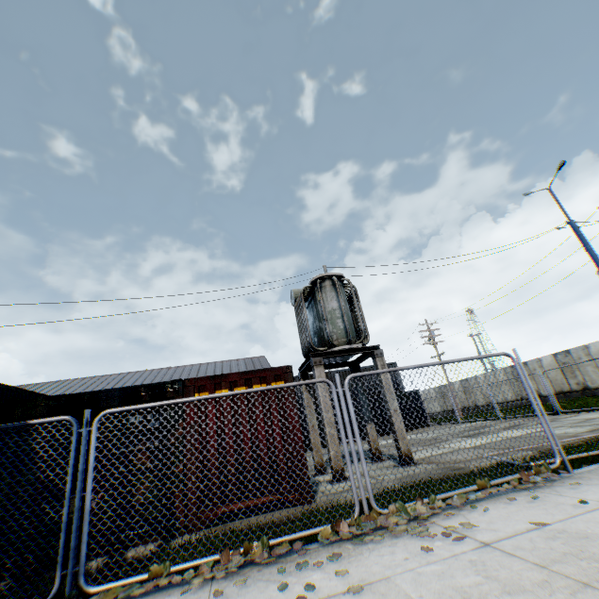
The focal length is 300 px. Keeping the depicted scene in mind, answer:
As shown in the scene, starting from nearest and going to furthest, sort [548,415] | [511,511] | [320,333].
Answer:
[511,511], [320,333], [548,415]

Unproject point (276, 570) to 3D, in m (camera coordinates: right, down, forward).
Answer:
(-0.27, 3.23, 3.55)

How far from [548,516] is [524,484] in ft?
4.35

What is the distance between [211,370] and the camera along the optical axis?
5551cm

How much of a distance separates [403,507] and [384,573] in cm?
161

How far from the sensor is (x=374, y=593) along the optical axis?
106 inches

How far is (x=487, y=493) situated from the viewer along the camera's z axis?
4.65 meters

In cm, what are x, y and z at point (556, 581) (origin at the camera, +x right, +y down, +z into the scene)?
(206, 228, 241)

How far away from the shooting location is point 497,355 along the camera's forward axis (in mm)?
5916

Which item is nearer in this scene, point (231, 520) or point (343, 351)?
point (231, 520)

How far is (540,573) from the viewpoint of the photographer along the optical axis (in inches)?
101

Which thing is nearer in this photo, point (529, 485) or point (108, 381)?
point (529, 485)

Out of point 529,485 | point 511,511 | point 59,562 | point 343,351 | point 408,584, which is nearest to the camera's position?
point 408,584

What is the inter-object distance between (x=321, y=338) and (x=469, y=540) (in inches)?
308

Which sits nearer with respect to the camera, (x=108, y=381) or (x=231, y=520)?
(x=231, y=520)

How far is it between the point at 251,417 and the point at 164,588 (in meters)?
3.51

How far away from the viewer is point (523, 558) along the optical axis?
9.27 ft

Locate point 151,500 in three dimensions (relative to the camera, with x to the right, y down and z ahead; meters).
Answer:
(-2.96, 4.06, 6.00)

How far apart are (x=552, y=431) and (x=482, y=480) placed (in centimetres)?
179

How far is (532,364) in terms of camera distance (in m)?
25.0

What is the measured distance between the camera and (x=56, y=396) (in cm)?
640

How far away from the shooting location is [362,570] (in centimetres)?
317

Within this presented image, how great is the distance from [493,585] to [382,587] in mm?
941
